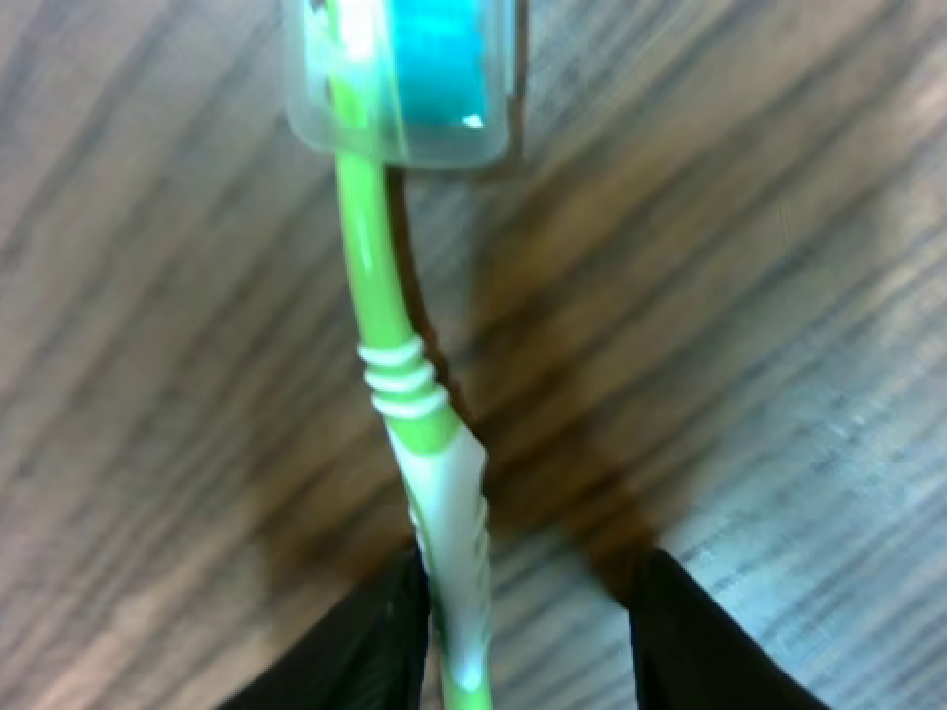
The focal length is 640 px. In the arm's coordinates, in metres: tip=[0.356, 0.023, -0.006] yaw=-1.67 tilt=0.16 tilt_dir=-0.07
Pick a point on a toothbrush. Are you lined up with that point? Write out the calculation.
Toothbrush: pixel (399, 62)
Where the gripper would land: (518, 573)
Error right in the image ≈ -0.014 m
Error up in the image ≈ 0.072 m
Image right, in the arm's axes = (cos(yaw), sin(yaw)) = (cos(-1.67), sin(-1.67)) = (-0.099, -0.995)
Image up, in the arm's axes = (-sin(yaw), cos(yaw)) = (0.995, -0.099)
Move = error right · image right + error up · image up = -0.014 · (-0.099, -0.995) + 0.072 · (0.995, -0.099) = (0.073, 0.007) m
New position = tip + move = (0.356, 0.023) + (0.073, 0.007) = (0.429, 0.030) m
Distance to move = √(0.073² + 0.007²) = 0.073 m
Lined up (within 0.02 m)? 0.073 ≥ 0.02, so no
